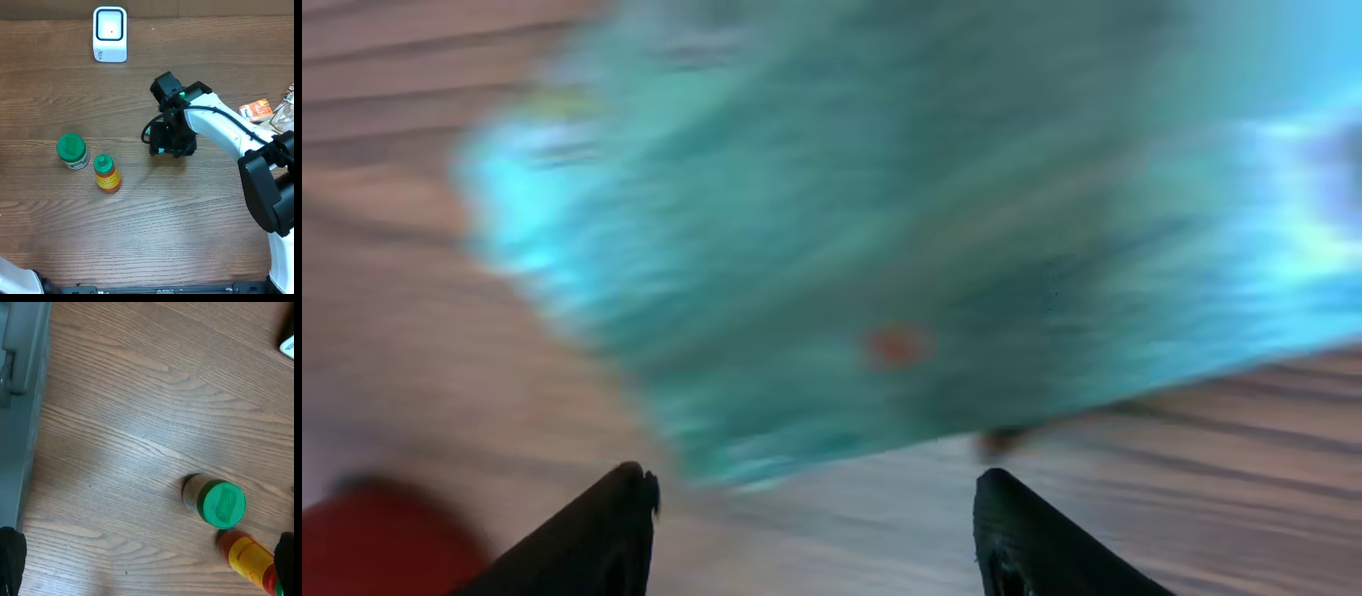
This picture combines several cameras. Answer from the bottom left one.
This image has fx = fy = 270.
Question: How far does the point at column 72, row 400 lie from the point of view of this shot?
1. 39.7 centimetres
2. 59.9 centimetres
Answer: 1

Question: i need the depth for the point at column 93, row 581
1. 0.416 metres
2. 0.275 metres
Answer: 1

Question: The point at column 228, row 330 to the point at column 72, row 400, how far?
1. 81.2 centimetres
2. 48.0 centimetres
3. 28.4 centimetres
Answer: 3

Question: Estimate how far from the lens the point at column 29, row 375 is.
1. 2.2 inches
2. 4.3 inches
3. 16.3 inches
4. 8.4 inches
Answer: 4

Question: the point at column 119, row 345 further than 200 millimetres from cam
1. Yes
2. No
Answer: 1

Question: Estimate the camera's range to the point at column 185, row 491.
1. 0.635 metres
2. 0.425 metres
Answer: 2

